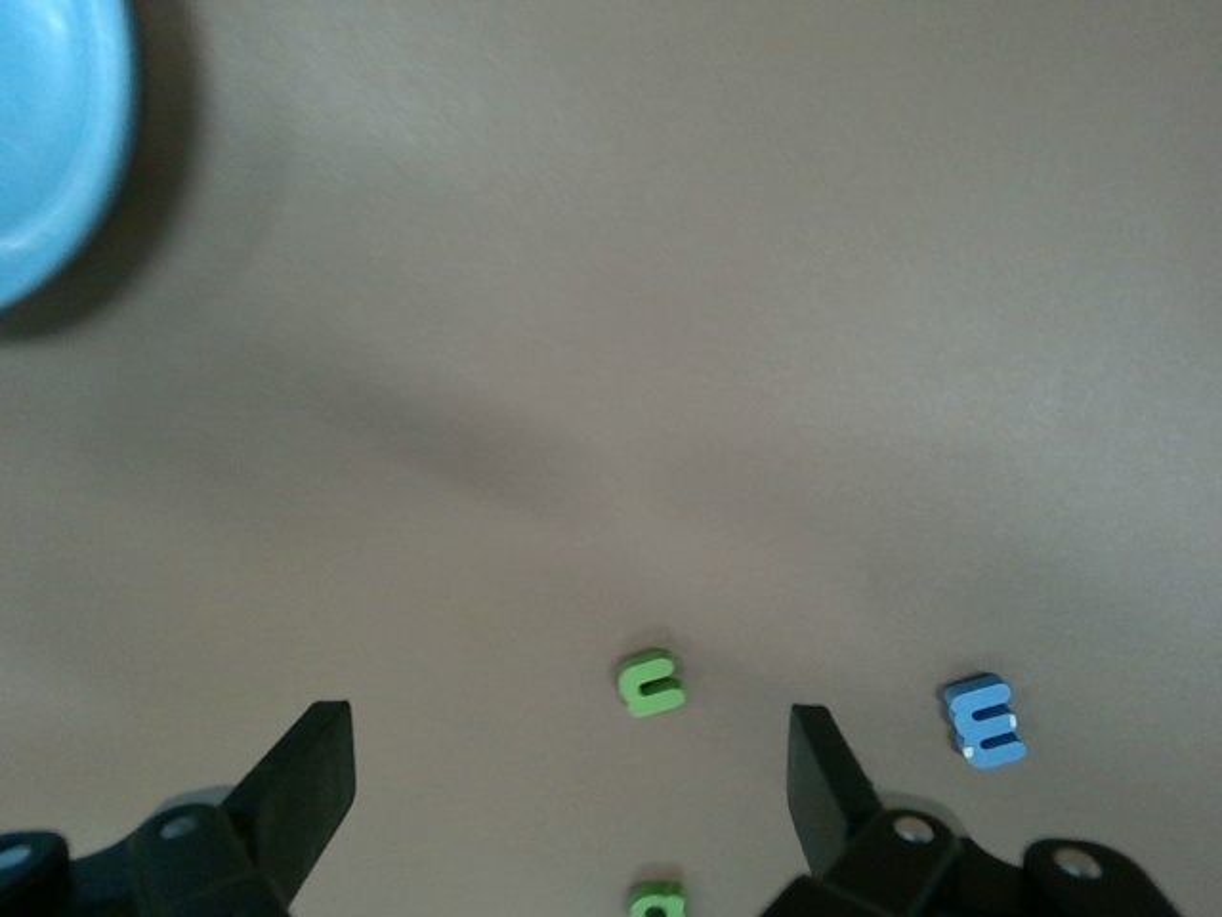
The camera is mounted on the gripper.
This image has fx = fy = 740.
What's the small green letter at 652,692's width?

~2.2 cm

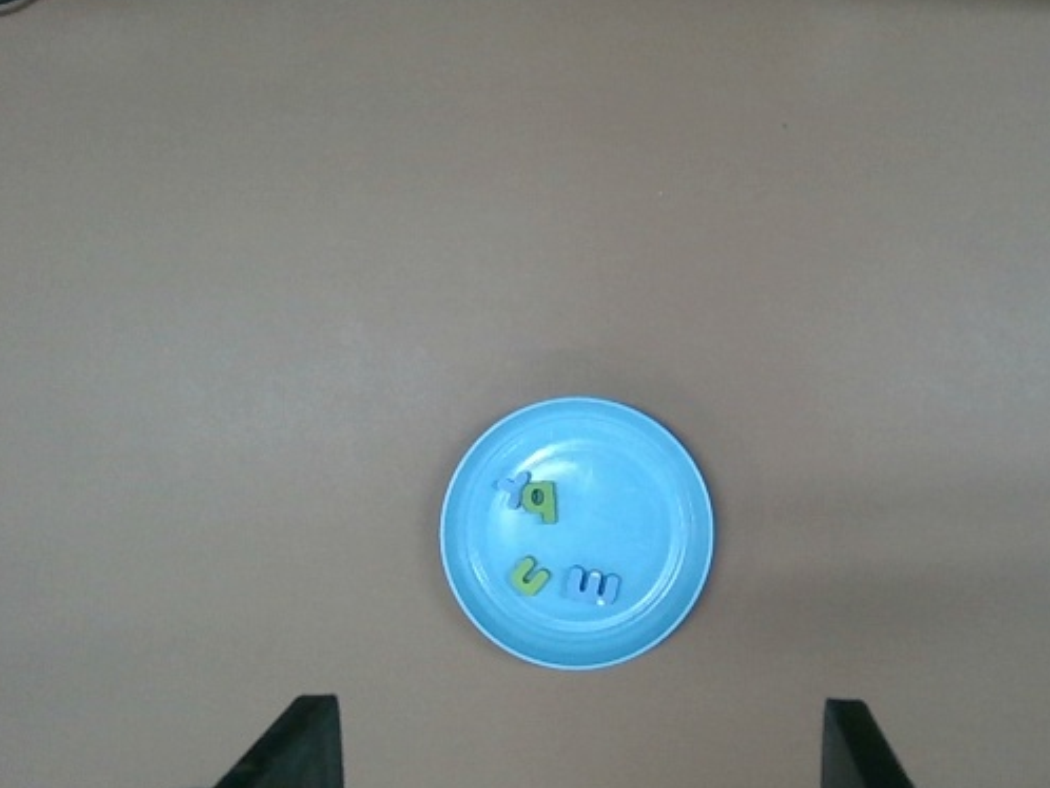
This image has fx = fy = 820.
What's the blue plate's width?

~19.9 cm

